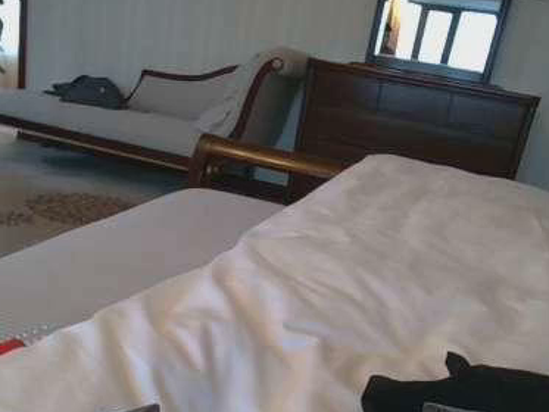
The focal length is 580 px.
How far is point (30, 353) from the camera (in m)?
0.370
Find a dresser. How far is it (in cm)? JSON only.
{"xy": [362, 109], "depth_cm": 286.8}
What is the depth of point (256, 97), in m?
2.763
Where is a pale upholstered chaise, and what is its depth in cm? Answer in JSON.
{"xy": [240, 102], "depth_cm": 281.5}
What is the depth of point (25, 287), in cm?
87.3
